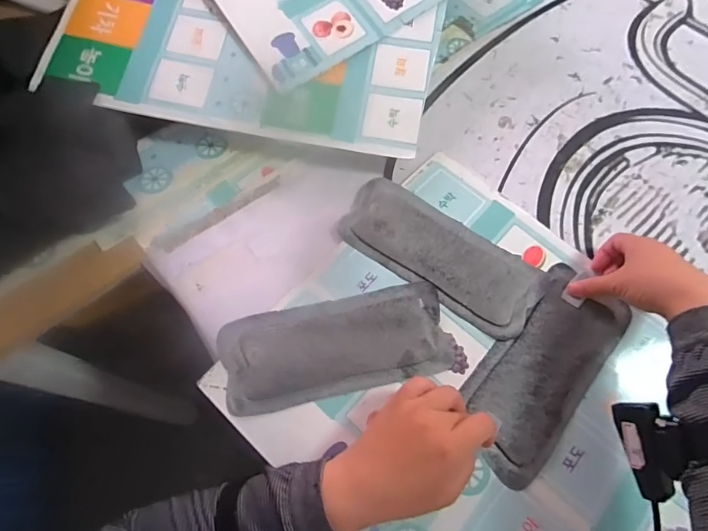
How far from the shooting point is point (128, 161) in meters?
0.523

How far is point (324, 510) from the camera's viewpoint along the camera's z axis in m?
0.344

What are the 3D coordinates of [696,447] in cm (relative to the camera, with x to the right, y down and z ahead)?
(24.7, 13.1, 31.6)

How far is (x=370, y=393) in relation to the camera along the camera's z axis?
438 millimetres

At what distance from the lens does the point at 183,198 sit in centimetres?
51.5

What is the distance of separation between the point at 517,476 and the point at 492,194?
1.019ft

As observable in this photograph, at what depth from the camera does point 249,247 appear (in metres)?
0.501

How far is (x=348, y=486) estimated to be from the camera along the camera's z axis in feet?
1.150

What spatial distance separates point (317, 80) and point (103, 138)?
26.3 centimetres

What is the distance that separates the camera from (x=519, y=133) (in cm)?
57.6

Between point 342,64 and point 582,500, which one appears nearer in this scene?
point 582,500

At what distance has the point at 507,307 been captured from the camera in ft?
1.547

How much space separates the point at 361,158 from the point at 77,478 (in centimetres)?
108.1

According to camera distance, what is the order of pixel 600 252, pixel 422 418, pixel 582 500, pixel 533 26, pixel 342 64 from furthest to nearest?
pixel 533 26 > pixel 342 64 > pixel 600 252 > pixel 582 500 > pixel 422 418

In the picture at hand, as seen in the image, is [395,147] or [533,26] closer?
[395,147]

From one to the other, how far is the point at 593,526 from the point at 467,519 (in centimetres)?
11.6

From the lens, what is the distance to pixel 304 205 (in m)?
0.528

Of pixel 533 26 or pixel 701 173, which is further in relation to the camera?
pixel 533 26

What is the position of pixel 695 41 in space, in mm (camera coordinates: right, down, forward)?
(516, -339, 663)

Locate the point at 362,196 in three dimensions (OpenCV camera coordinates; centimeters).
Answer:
(1.0, -8.1, 51.4)

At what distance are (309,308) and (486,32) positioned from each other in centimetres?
49.8

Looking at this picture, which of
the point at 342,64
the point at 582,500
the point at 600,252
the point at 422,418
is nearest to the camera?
the point at 422,418

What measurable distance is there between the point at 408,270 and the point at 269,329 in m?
0.163
